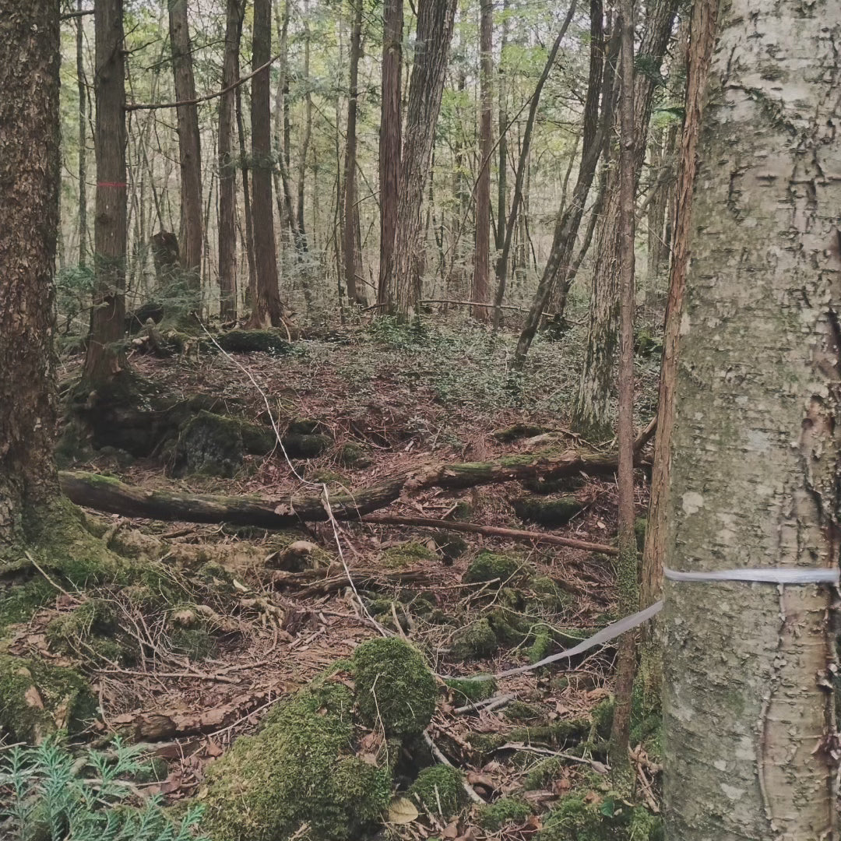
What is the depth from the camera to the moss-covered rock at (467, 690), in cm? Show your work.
Edges: (446, 685), (495, 681)
Physical size across the view ~ 23.6 cm
Apparent size = sqrt((495 - 446)**2 + (685 - 681)**2) = 49 px
Focal length ~ 640 px
Depth = focal length * physical size / apparent size = 640 * 23.6 / 49 = 308.2 cm
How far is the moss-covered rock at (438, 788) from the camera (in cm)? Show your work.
Edges: (420, 771), (460, 810)
Physical size across the view ~ 20.3 cm
Apparent size = sqrt((460 - 420)**2 + (810 - 771)**2) = 56 px
Depth = focal length * physical size / apparent size = 640 * 20.3 / 56 = 232.0 cm
